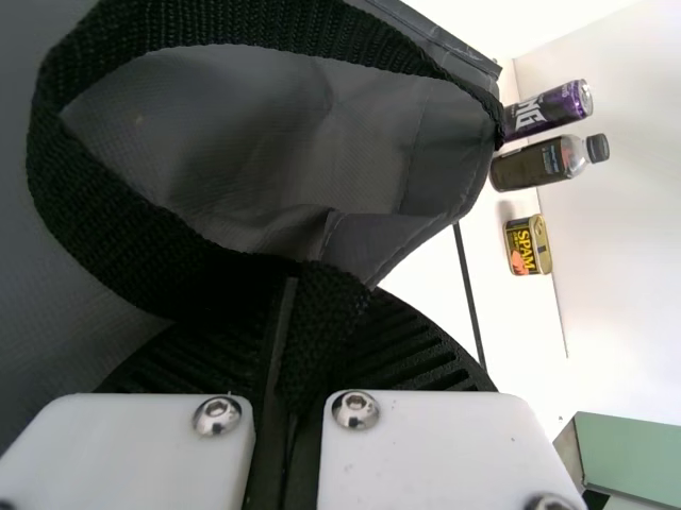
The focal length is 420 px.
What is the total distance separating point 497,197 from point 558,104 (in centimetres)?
16.8

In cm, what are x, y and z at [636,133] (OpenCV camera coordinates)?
(48.9, -19.1, 67.8)

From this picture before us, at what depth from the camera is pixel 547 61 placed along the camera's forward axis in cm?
76.2

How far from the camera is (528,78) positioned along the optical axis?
0.789 m

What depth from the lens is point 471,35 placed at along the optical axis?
0.676 meters

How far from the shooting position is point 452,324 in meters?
0.559

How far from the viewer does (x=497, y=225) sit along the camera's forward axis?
2.205 feet

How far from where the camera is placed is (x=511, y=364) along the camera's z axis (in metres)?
0.652

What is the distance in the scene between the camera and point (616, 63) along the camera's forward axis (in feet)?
2.253

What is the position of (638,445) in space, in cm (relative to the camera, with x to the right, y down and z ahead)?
(159.9, 105.8, 220.2)

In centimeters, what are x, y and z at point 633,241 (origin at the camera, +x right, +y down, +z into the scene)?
(49.9, -1.2, 69.9)

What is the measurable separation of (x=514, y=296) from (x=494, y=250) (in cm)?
9.4

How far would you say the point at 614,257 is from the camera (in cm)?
72.3

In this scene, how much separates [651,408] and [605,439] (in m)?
2.023

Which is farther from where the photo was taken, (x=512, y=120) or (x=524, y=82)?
(x=524, y=82)

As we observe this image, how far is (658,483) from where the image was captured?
7.100ft

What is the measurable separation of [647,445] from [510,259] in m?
2.252

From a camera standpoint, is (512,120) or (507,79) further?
(507,79)

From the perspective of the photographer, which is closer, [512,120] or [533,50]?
[512,120]

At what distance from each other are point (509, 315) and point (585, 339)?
0.757 feet

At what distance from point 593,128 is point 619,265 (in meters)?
0.245
